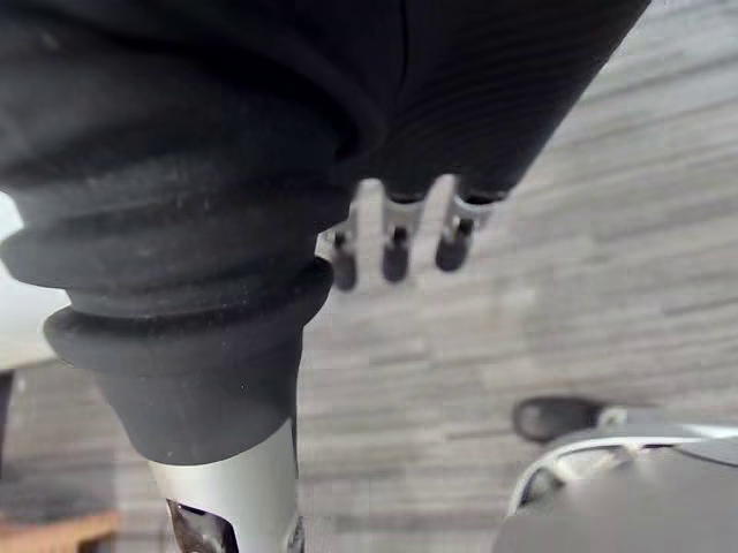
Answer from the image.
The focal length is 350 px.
### Give me the range from the camera to the point at column 209, row 480. A rough figure will do. Answer in a sentence.
The depth is 3 in.

### If I drew a straight line from the point at column 394, row 143 to the point at column 288, row 490, how long would it be? A rough figure will do. Tell me briefly.
Approximately 4 in.

### closer to camera: the point at column 592, row 392 or the point at column 288, row 490? Answer in a sentence.
The point at column 288, row 490 is closest.

### Could you work out the distance between the point at column 605, row 345 and the point at column 592, row 392? A rough figure will do. Tell me briefly.
roughly 3 in

